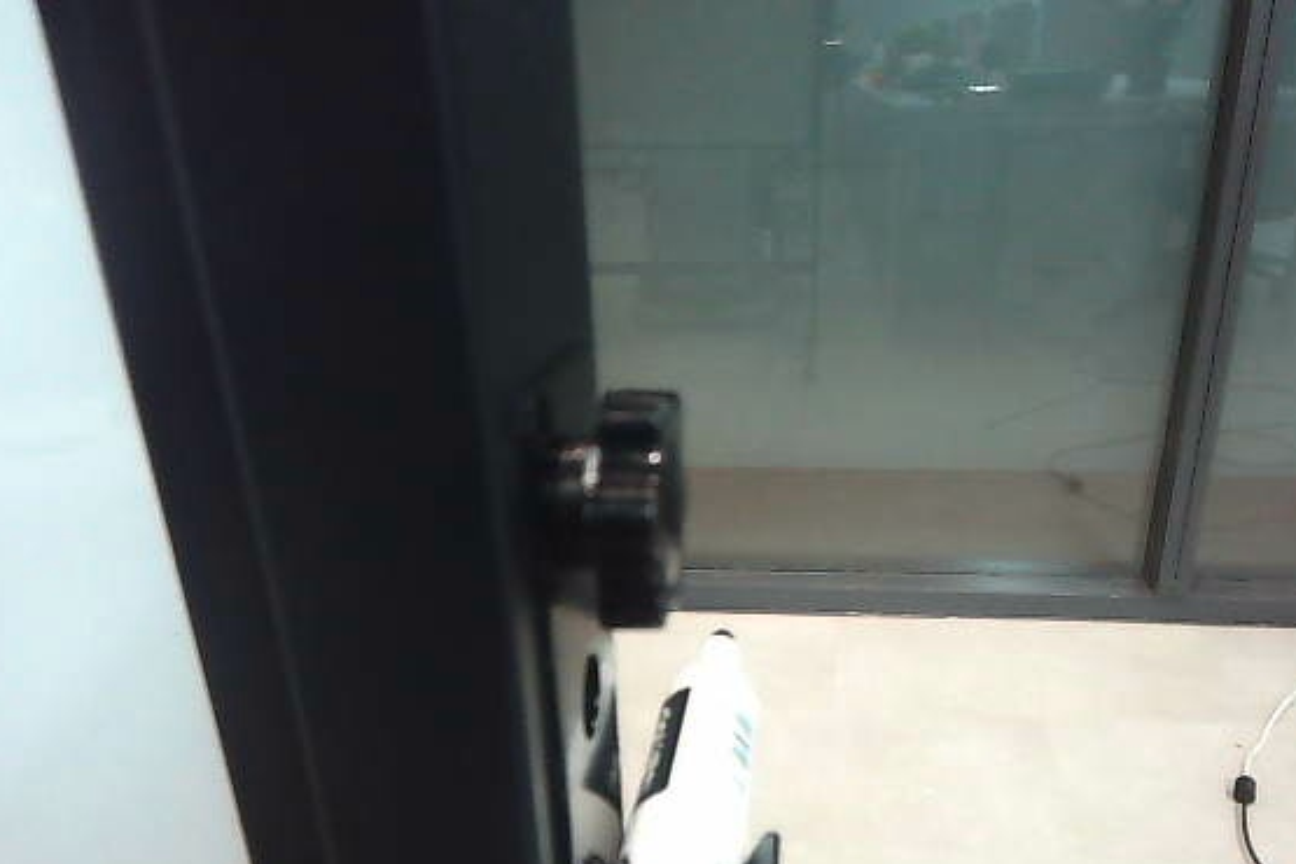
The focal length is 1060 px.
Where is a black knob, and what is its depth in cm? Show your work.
Position in the image: (619, 484)
Opposite edges: (617, 391), (617, 626)
Size in pixels = 626 - 391 = 235 px
Actual size: about 2.2 cm
Depth = focal length * actual size / size in pixels = 1060 * 2.2 / 235 = 9.9 cm
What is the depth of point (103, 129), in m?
0.079
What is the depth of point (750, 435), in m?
1.771
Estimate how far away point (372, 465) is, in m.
0.083
